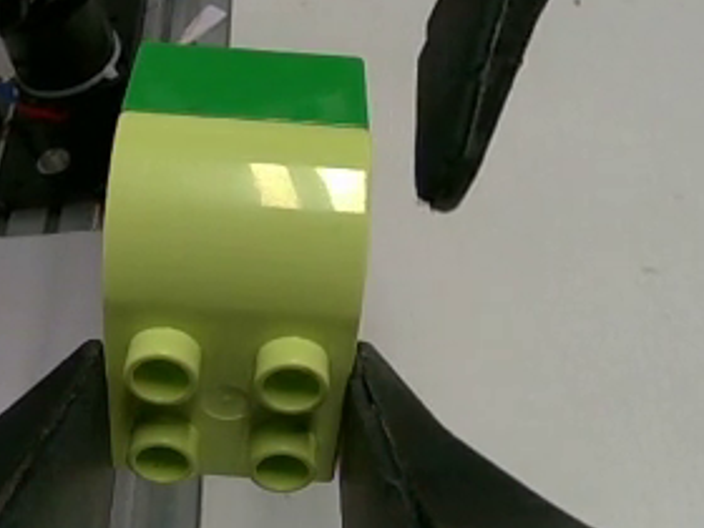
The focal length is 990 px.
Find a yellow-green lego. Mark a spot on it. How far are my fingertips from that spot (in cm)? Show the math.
Where the fingertips would meet: at (230, 363), depth ≈ 14.9 cm
Yellow-green lego: at (235, 214), depth ≈ 11.7 cm
Forward = object depth − fingertip depth = 11.7 − 14.9 = -3.2 cm
Right of the fingertips ≈ 0.2 cm
Down from the fingertips ≈ -2.1 cm
Total distance = √(forward² + right² + down²) = √((-3.2)² + 0.2² + (-2.1)²) = 3.8 cm
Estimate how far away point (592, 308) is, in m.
0.44
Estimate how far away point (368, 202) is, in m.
0.12
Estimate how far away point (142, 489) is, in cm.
42.1
